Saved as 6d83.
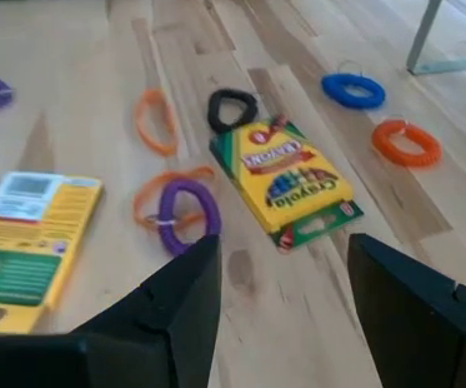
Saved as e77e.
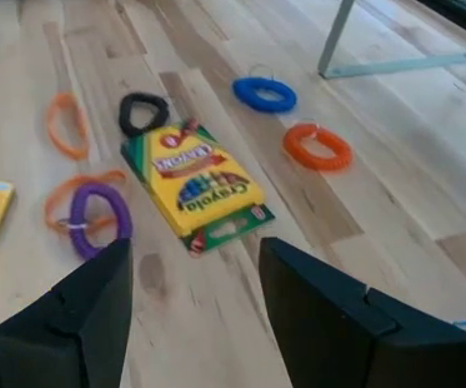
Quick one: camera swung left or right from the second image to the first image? Left
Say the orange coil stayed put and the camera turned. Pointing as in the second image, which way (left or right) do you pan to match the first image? Left
